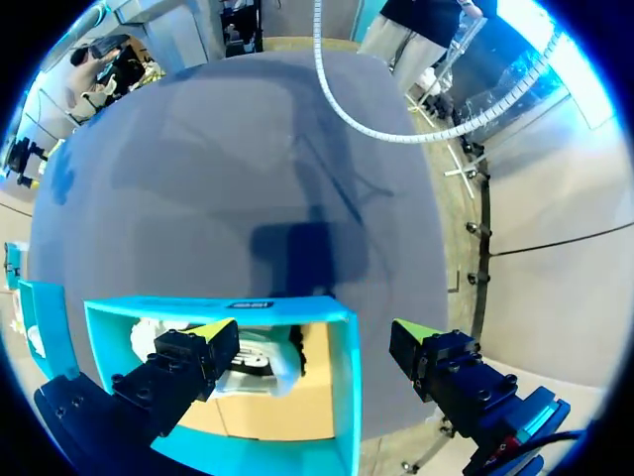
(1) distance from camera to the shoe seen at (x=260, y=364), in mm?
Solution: 246 mm
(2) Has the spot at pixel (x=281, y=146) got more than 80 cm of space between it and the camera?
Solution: No
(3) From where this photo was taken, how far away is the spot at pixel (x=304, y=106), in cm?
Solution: 37.4 cm
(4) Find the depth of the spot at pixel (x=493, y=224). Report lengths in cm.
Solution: 111.2 cm
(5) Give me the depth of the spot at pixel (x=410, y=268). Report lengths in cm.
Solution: 34.1 cm
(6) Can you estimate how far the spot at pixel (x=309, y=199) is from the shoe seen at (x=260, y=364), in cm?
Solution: 26.5 cm
